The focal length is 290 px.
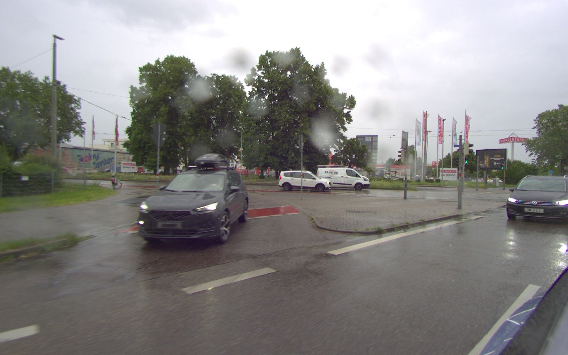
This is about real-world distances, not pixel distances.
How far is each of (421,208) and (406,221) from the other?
4.73 meters

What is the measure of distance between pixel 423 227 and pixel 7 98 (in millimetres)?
77036

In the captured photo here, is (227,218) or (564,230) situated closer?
(227,218)

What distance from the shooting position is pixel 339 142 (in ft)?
192

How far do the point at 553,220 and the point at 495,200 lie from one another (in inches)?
363

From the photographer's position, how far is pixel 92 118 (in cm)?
6178

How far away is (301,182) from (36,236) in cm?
1878

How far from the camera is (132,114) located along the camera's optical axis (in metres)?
59.4

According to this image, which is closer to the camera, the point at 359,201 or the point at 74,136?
the point at 359,201

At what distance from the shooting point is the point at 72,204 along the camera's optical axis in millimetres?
12171

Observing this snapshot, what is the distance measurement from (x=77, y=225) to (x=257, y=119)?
4421 cm

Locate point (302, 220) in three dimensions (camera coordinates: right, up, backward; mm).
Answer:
(722, -1435, -9364)

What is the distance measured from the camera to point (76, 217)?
375 inches

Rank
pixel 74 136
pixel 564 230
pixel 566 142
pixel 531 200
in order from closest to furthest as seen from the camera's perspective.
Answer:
pixel 564 230, pixel 531 200, pixel 566 142, pixel 74 136

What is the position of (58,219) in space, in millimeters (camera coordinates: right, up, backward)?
(-6865, -1359, -9076)

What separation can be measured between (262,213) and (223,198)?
4597 millimetres

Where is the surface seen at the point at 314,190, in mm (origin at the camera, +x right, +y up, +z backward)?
(2835, -1314, -24568)

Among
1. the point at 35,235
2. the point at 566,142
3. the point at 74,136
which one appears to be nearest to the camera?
the point at 35,235

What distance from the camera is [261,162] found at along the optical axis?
47841mm

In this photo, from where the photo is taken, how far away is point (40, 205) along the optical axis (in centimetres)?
1159

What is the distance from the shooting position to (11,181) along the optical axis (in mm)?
15092

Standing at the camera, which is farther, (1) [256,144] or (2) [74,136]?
(2) [74,136]

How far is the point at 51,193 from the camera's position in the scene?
1622 centimetres
